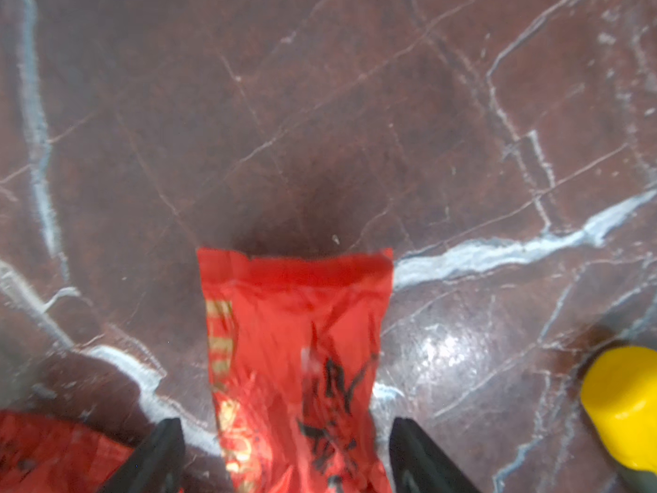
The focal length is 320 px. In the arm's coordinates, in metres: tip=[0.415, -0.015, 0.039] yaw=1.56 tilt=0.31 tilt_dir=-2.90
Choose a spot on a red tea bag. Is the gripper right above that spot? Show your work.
Red tea bag: at (296, 347)
Spot straight below the gripper: (286, 434)
Error right in the image ≈ 0.003 m
Error up in the image ≈ 0.026 m
Image right, in the arm's axes = (cos(yaw), sin(yaw)) = (cos(1.56), sin(1.56)) = (0.011, 1.000)
Image up, in the arm's axes = (-sin(yaw), cos(yaw)) = (-1.000, 0.011)
Move = error right * image right + error up * image up = 0.003 * (0.011, 1.000) + 0.026 * (-1.000, 0.011) = (-0.026, 0.003) m
Goal = tip + move = (0.415, -0.015) + (-0.026, 0.003) = (0.389, -0.012) m
Distance to move = sqrt((-0.026)^2 + 0.003^2) = 0.026 m
Lined up (within 0.02 m)? 0.026 >= 0.02, so no
